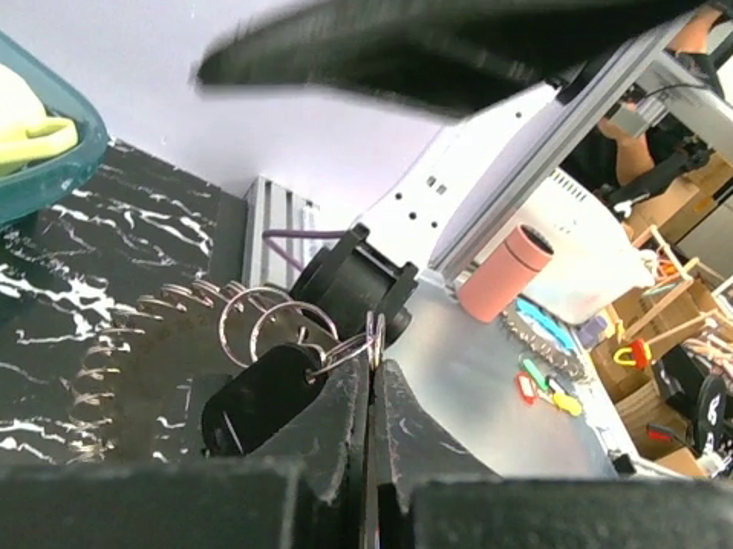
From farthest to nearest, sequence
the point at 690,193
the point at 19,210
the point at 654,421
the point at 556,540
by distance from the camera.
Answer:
the point at 690,193, the point at 654,421, the point at 19,210, the point at 556,540

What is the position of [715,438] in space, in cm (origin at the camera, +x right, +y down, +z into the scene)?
(132.8, 62.3, 219.2)

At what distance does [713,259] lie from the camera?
159.00 inches

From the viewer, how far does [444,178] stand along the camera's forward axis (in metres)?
0.452

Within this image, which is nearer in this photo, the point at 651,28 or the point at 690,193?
the point at 651,28

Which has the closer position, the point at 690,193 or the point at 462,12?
the point at 462,12

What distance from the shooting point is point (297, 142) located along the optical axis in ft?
2.432

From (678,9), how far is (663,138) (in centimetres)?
118.5

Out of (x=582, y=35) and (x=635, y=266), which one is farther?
(x=635, y=266)

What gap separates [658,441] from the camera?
2.222 m

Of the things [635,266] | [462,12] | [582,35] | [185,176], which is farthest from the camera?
[635,266]

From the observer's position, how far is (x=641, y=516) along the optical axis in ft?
0.105

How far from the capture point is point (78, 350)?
0.425 metres

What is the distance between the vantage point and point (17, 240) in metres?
0.467

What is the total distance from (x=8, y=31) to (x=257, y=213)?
0.309m

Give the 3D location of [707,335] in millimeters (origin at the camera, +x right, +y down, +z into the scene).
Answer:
(1770, 318, 3015)

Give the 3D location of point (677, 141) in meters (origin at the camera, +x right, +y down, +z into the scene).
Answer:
(0.606, -0.259, 1.149)

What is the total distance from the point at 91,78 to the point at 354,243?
41.3cm

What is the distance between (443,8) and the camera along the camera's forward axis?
105 mm

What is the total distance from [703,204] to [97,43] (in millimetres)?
4543

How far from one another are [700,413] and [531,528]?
259.0cm

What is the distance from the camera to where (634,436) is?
240.1 centimetres

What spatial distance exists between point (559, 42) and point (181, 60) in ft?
2.000
